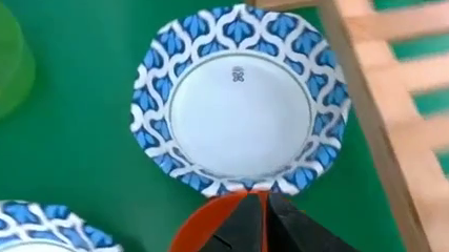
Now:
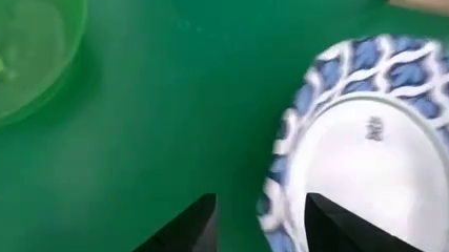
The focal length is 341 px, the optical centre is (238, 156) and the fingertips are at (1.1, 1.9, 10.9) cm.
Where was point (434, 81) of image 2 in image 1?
[258, 28]
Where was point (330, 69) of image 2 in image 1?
[170, 38]
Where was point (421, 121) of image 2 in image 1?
[272, 60]
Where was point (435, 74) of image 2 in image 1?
[255, 23]
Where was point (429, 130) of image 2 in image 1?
[280, 64]
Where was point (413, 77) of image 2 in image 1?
[244, 30]
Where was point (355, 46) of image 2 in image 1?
[182, 21]
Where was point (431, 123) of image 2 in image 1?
[278, 58]
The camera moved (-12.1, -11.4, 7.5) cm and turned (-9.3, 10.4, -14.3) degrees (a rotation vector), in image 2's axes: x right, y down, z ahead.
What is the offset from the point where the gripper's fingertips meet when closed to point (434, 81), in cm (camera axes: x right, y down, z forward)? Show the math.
Match in image 1: (258, 28)
Lens distortion: small
Corrected for the turn = (258, 28) rotated by (9.3, -10.4, 14.3) degrees = (236, -37)
Disparity in x = 236 − 434 = -198 px
Pixels from centre = 236 − 238 = -2 px
Depth = (focal length × move right − pixels from centre × move ahead) ÷ disparity = (341 × (-12.1) − (-2) × 7.5) ÷ (-198) = (-4126.1 − (-15)) ÷ (-198) = -4111.1 ÷ (-198) = 20.8 cm
Right of the camera ≈ 12.1 cm
Down from the camera ≈ -4.7 cm
From the fingertips = (right, down, depth) − fingertips = (12.1, -4.7, 20.8) − (1.1, 1.9, 10.9) = (11.0, -6.6, 9.9) cm
Would closing now pinch that exact spot? no
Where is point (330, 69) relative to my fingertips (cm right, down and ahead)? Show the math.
Match in image 1: (170, 38)
Lens distortion: small
Corrected for the turn = (170, 38) rotated by (9.3, -10.4, 14.3) degrees = (138, -59)
Disparity in x = 138 − 330 = -192 px
Pixels from centre = 138 − 238 = -100 px
Depth = (focal length × move right − pixels from centre × move ahead) ÷ disparity = (341 × (-12.1) − (-100) × 7.5) ÷ (-192) = (-4126.1 − (-750)) ÷ (-192) = -3376.1 ÷ (-192) = 17.6 cm
Right of the camera = (x − centre x) × depth ÷ focal length = (330 − 238) × 17.6 ÷ 341 = 4.7 cm
Down from the camera = (y − centre y) × depth ÷ focal length = (69 − 156) × 17.6 ÷ 341 = -4.5 cm
From the fingertips = (right, down, depth) − fingertips = (4.7, -4.5, 17.6) − (1.1, 1.9, 10.9) = (3.6, -6.4, 6.7) cm
Would closing now pinch that exact spot? no
